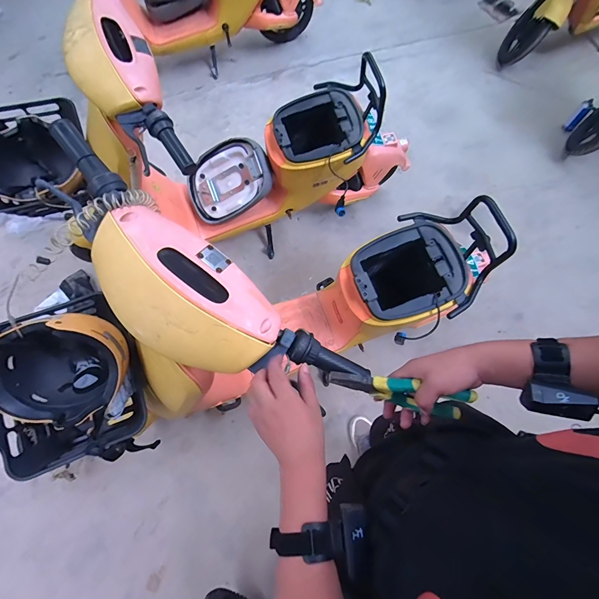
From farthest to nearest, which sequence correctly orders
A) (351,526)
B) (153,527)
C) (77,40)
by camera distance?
(153,527)
(77,40)
(351,526)

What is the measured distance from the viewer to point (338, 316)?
1.211m

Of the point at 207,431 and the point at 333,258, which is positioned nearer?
the point at 207,431

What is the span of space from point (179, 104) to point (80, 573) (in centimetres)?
228.1

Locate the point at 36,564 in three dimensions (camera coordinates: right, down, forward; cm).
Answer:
(-93.0, 93.7, 117.2)

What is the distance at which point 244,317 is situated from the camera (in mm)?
486

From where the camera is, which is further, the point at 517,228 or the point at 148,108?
the point at 517,228

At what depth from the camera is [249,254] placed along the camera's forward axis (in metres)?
1.625

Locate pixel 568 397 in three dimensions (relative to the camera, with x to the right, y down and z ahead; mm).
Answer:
(307, 112, 379)

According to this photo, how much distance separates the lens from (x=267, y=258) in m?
1.643

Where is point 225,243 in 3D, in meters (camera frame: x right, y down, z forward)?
(-0.352, -0.268, 1.590)

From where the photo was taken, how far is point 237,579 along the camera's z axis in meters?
1.180

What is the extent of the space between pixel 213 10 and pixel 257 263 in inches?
51.34

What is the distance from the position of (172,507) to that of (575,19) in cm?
257.7

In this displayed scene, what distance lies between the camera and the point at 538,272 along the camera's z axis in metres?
1.694

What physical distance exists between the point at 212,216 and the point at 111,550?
1.301m

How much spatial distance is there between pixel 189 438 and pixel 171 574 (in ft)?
1.479

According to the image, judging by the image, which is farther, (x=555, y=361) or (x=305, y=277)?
(x=305, y=277)

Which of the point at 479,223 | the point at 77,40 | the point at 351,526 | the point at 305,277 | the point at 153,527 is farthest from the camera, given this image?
the point at 305,277

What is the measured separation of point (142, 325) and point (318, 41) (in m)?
2.107

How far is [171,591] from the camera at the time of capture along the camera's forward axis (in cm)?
116.6

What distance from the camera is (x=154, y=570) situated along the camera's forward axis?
46.82 inches

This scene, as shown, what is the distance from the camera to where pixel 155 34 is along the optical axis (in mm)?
1731
